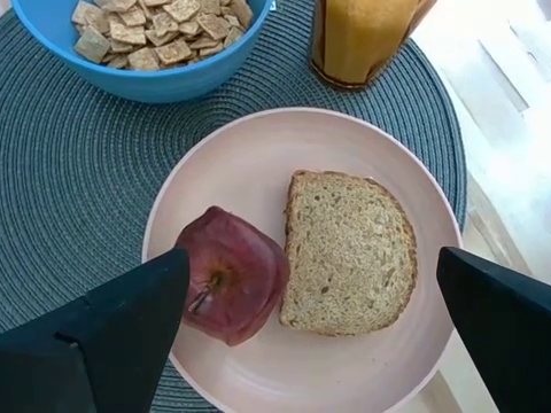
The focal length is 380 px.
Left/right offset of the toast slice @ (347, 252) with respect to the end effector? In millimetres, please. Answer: Right: 25 mm.
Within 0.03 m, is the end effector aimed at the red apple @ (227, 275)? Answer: No.
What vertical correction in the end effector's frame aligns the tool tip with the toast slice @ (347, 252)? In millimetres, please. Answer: Down: 53 mm.
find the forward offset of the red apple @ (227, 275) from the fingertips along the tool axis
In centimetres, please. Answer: 4.9 cm.
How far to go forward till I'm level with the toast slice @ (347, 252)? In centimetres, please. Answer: 11.1 cm.
